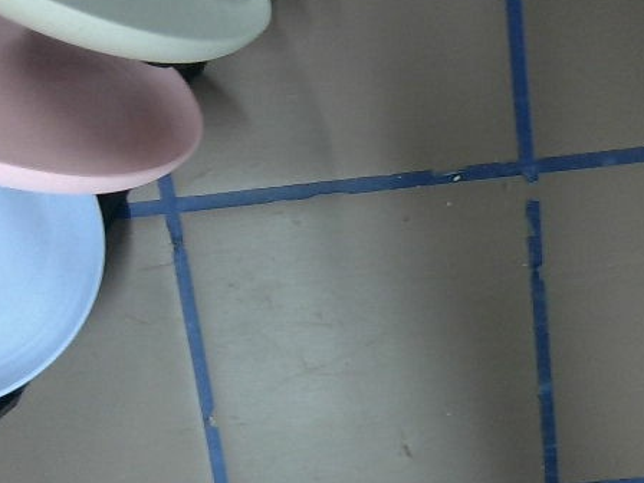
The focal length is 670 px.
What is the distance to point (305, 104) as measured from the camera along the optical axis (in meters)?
0.443

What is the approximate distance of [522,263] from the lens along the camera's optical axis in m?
0.452

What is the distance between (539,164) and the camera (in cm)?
44.1

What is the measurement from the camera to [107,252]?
0.466m

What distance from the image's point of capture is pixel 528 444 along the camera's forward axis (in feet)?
1.550

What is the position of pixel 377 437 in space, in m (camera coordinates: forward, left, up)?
(0.477, -0.040, -0.143)

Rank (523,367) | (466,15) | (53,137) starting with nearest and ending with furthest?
1. (53,137)
2. (466,15)
3. (523,367)

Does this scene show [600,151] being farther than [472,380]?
No

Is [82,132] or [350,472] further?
[350,472]

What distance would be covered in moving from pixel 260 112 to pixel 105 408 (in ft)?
0.782

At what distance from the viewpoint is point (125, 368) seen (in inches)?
18.82

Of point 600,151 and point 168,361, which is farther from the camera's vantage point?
point 168,361

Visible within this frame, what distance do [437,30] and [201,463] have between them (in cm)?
34.3

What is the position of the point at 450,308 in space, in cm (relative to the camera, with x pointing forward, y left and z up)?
(45.9, -9.0, -4.7)

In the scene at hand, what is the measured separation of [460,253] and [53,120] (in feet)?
0.862

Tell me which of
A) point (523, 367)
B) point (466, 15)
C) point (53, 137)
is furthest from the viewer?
point (523, 367)

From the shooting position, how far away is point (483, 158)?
44.2 cm

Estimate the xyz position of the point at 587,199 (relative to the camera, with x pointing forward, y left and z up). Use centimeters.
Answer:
(44.3, -17.9, 2.9)

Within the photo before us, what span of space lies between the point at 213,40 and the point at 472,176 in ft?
0.658

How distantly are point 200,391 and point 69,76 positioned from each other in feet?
0.754

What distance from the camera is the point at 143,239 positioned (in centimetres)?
46.3

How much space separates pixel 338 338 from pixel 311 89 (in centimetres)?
17.0

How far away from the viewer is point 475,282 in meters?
0.456
